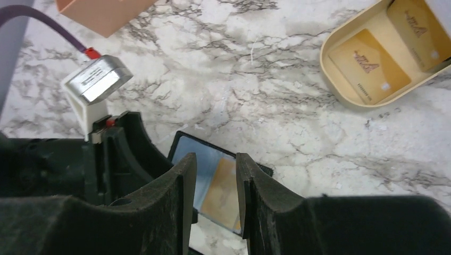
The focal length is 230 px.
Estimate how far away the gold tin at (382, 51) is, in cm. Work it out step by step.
True size ≈ 10.8 cm
Edge pixels: (360, 13), (407, 92)
Size in the image = √((407 − 360)² + (92 − 13)²) = 92 px
Depth = focal length × true size ÷ size in the image = 230 × 10.8 ÷ 92 = 27.0 cm
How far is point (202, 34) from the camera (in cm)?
36.6
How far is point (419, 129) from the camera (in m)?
0.264
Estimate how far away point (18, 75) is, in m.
0.511
